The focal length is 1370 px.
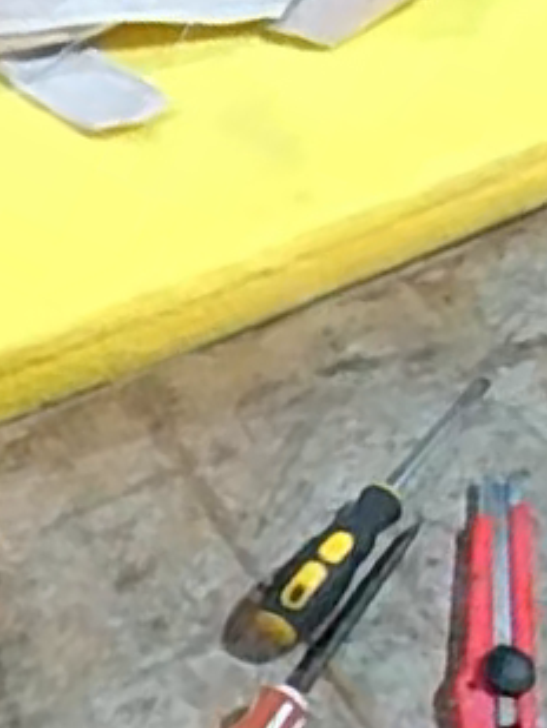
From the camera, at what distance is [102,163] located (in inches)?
29.70

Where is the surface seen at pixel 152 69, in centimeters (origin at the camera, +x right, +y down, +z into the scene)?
(-7.0, -17.0, 77.8)

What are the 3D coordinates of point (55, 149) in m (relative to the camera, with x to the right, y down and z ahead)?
(-0.123, -0.122, 0.763)

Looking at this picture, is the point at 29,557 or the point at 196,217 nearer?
the point at 29,557

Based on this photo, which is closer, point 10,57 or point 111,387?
point 111,387

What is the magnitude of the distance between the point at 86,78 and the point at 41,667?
1.125 ft

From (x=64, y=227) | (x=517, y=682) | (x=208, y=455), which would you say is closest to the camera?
(x=517, y=682)

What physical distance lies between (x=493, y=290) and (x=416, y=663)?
0.744 ft

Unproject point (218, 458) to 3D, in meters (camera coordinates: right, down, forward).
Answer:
(-0.028, 0.047, 0.680)

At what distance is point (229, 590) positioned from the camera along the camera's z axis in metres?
0.633

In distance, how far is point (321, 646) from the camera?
61.5 centimetres

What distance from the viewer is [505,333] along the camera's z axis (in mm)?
728

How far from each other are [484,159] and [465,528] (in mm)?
205

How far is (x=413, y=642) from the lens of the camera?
24.39 inches

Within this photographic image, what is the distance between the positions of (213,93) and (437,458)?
0.242m

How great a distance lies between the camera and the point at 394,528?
0.658 metres

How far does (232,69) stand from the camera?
2.549 feet

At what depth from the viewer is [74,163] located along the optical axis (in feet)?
2.487

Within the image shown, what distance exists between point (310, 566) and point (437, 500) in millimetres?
90

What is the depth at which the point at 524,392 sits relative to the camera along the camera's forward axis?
0.705 metres

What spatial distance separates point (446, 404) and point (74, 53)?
0.970ft

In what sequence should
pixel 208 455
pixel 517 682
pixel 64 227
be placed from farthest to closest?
pixel 64 227
pixel 208 455
pixel 517 682

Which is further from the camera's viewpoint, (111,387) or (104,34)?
(104,34)
